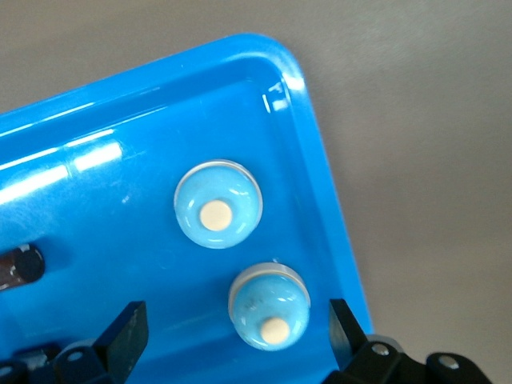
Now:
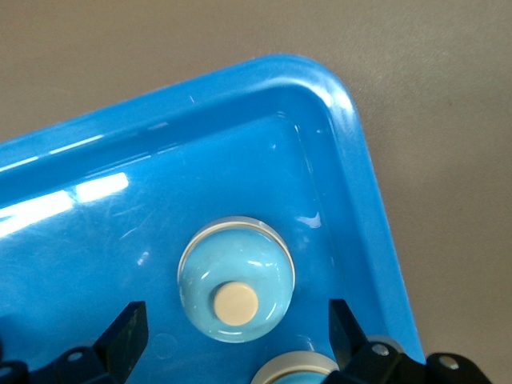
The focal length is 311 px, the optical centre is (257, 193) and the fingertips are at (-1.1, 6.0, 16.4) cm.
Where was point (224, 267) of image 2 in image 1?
[208, 191]
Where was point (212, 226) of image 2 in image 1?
[199, 164]
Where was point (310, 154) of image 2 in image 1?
[273, 112]
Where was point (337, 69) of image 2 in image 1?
[293, 44]
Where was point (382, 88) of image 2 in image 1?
[329, 59]
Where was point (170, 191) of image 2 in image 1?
[166, 140]
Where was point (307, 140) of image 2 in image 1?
[270, 101]
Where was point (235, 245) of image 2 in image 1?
[216, 176]
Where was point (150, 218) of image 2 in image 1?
[152, 160]
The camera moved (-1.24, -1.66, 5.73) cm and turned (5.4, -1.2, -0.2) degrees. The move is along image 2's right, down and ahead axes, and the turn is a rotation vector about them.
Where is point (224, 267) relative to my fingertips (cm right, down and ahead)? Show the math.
Same point in image 1: (208, 191)
Lens distortion: small
Corrected for the turn = (208, 191) rotated by (-5.4, 1.2, 0.2) degrees = (214, 220)
Disparity in y = 220 - 267 = -47 px
Pixels from centre = 220 - 193 = 27 px
Depth = (focal length × move down - pixels from centre × move ahead) / disparity = (311 × (-1.66) - 27 × 5.73) / (-47) = (-516.26 - 154.71) / (-47) = -670.97 / (-47) = 14.3 cm
Right of the camera = (x - centre x) × depth / focal length = (224 - 257) × 14.3 / 311 = -1.5 cm
Down from the camera = (y - centre y) × depth / focal length = (267 - 193) × 14.3 / 311 = 3.4 cm
From the fingertips = (right, down, depth) - fingertips = (-1.5, 3.4, 14.3) - (-1.1, 6.0, 16.4) = (-0.4, -2.6, -2.1) cm
Between the fingers? no
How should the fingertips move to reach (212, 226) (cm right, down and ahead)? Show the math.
Same point in image 1: (199, 164)
Lens distortion: small
Corrected for the turn = (199, 164) rotated by (-5.4, 1.2, 0.2) degrees = (206, 193)
Disparity in y = 193 - 226 = -33 px
Pixels from centre = 193 - 193 = 0 px
Depth = (focal length × move down - pixels from centre × move ahead) / disparity = (311 × (-1.66) - 0 × 5.73) / (-33) = (-516.26 - 0) / (-33) = -516.26 / (-33) = 15.6 cm
Right of the camera = (x - centre x) × depth / focal length = (212 - 257) × 15.6 / 311 = -2.3 cm
Down from the camera = (y - centre y) × depth / focal length = (226 - 193) × 15.6 / 311 = 1.7 cm
From the fingertips = (right, down, depth) - fingertips = (-2.3, 1.7, 15.6) - (-1.1, 6.0, 16.4) = (-1.2, -4.3, -0.8) cm
Between the fingers? no
